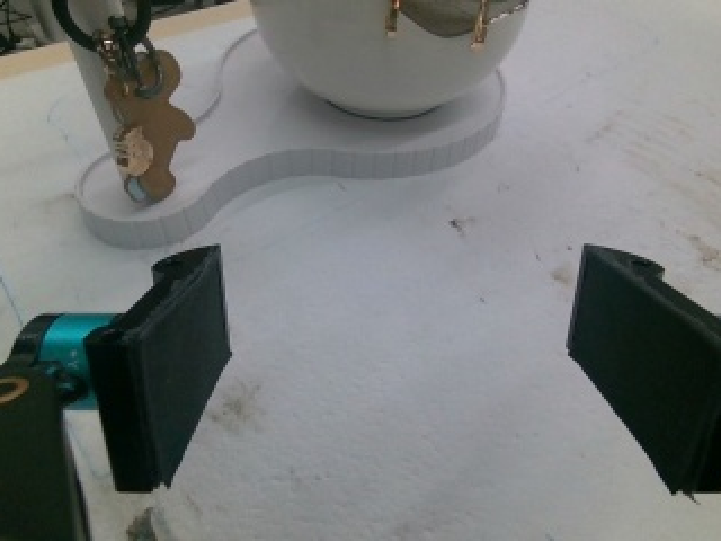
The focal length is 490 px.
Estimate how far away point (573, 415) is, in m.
0.166
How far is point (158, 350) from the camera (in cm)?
7.5
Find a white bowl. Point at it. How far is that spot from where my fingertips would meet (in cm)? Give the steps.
Where the fingertips would meet: pixel (397, 303), depth ≈ 11.4 cm
White bowl: pixel (384, 75), depth ≈ 21.2 cm
Forward = object depth - fingertip depth = 21.2 - 11.4 = 9.8 cm
Right of the fingertips ≈ 0.2 cm
Down from the fingertips ≈ -9.2 cm
Straight-line distance = sqrt(forward^2 + right^2 + down^2) = sqrt(9.8^2 + 0.2^2 + (-9.2)^2) = 13.4 cm
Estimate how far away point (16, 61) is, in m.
0.331
